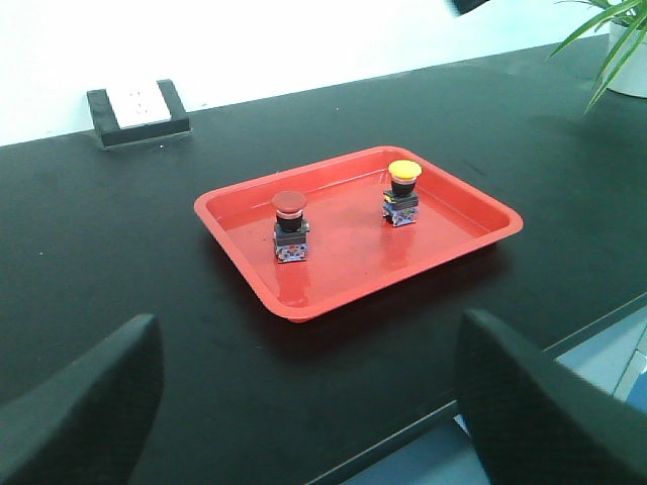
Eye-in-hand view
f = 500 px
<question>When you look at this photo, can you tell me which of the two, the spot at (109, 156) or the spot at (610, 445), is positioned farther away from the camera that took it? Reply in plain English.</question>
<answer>Of the spot at (109, 156) and the spot at (610, 445), the more distant from the viewpoint is the spot at (109, 156).</answer>
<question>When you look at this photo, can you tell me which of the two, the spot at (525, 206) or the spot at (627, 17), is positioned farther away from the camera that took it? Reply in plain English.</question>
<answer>Of the spot at (525, 206) and the spot at (627, 17), the more distant from the viewpoint is the spot at (627, 17).</answer>
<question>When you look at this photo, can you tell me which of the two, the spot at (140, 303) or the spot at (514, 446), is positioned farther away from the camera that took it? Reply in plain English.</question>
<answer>Of the spot at (140, 303) and the spot at (514, 446), the more distant from the viewpoint is the spot at (140, 303).</answer>
